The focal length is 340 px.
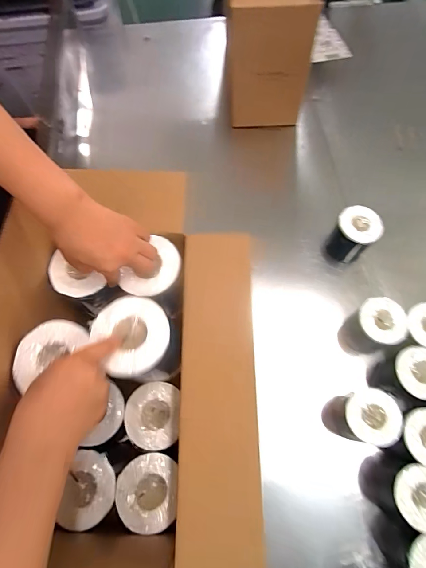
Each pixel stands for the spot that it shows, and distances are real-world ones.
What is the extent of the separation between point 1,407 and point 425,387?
655 millimetres

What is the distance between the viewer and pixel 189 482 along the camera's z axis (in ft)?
1.30

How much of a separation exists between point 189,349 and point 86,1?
142.1 cm

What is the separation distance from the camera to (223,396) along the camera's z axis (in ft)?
1.45

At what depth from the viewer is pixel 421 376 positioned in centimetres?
60.4

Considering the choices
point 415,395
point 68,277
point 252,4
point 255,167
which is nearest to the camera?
point 68,277

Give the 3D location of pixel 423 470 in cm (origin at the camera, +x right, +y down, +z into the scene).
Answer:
(34.7, 30.7, 54.9)

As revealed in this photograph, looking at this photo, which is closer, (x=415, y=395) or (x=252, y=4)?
(x=415, y=395)

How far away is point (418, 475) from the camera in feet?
1.80

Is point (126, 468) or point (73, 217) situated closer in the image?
point (73, 217)

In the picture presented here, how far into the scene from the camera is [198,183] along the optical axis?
1.13m

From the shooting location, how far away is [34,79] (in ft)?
4.66

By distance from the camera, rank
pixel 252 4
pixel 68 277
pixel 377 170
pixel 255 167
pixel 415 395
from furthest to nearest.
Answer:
pixel 255 167 → pixel 377 170 → pixel 252 4 → pixel 415 395 → pixel 68 277

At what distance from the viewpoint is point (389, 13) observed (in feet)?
3.62

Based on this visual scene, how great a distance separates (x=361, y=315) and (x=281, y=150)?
1.918 ft

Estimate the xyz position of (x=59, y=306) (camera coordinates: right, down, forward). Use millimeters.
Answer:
(-222, 32, 499)

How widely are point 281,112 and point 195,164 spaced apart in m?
0.33

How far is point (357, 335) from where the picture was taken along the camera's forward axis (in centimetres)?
72.2

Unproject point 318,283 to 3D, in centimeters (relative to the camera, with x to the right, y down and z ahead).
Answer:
(27.0, -0.2, 84.9)

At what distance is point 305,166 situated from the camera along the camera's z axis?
100.7 cm

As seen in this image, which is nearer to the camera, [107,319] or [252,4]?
[107,319]

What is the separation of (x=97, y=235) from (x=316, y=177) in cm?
81.1

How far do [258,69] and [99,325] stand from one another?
75.7 cm
